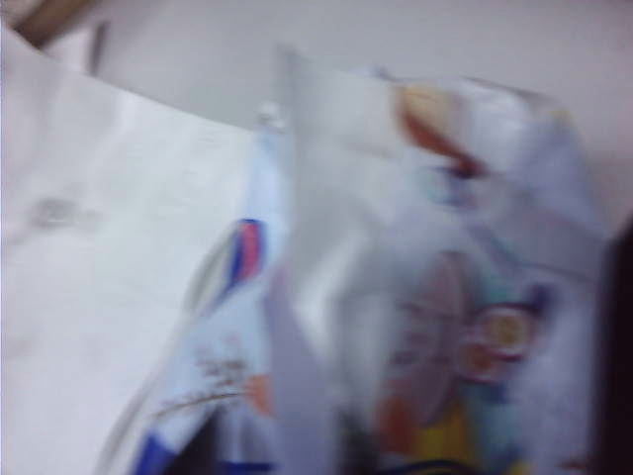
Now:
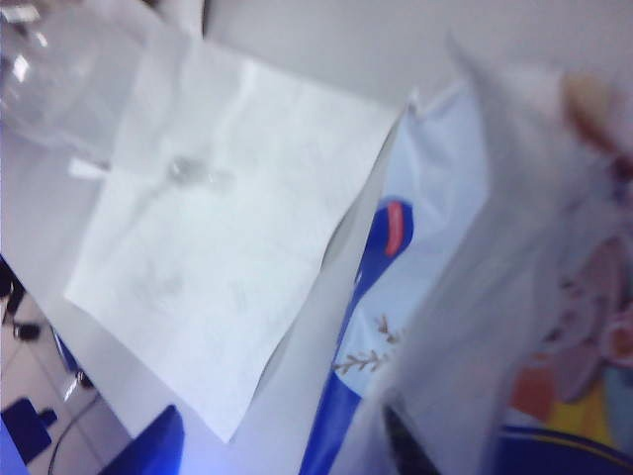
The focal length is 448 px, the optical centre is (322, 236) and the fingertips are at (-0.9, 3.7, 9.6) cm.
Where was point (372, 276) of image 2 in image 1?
[213, 305]
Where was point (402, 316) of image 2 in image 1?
[231, 346]
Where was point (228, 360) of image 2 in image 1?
[77, 430]
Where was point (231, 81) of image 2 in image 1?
[107, 115]
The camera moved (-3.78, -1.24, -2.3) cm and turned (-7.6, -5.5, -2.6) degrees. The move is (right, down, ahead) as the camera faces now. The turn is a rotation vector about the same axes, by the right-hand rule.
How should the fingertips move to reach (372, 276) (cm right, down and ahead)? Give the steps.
In image 1: (213, 305)
Lens distortion: small
Corrected for the turn = (213, 305) rotated by (7.6, 5.5, 2.6) degrees = (257, 240)
Disparity in x = 257 − 372 = -115 px
Pixels from centre = 257 − 322 = -65 px
Depth = (focal length × move right − pixels from centre × move ahead) ÷ disparity = (448 × (-3.78) − (-65) × (-2.3)) ÷ (-115) = (-1693.44 − 149.5) ÷ (-115) = -1842.94 ÷ (-115) = 16.0 cm
Right of the camera = (x − centre x) × depth ÷ focal length = (372 − 322) × 16.0 ÷ 448 = 1.8 cm
Down from the camera = (y − centre y) × depth ÷ focal length = (276 − 236) × 16.0 ÷ 448 = 1.4 cm
From the fingertips = (right, down, depth) − fingertips = (1.8, 1.4, 16.0) − (-0.9, 3.7, 9.6) = (2.7, -2.3, 6.4) cm
Is that point where the fingertips would close? no
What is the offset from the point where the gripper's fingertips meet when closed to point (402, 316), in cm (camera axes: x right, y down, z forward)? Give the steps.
In image 1: (231, 346)
Lens distortion: small
Corrected for the turn = (231, 346) rotated by (7.6, 5.5, 2.6) degrees = (273, 280)
Disparity in x = 273 − 402 = -129 px
Pixels from centre = 273 − 322 = -49 px
Depth = (focal length × move right − pixels from centre × move ahead) ÷ disparity = (448 × (-3.78) − (-49) × (-2.3)) ÷ (-129) = (-1693.44 − 112.7) ÷ (-129) = -1806.14 ÷ (-129) = 14.0 cm
Right of the camera = (x − centre x) × depth ÷ focal length = (402 − 322) × 14.0 ÷ 448 = 2.5 cm
Down from the camera = (y − centre y) × depth ÷ focal length = (316 − 236) × 14.0 ÷ 448 = 2.5 cm
From the fingertips = (right, down, depth) − fingertips = (2.5, 2.5, 14.0) − (-0.9, 3.7, 9.6) = (3.4, -1.2, 4.4) cm
Is that point where the fingertips would close? no
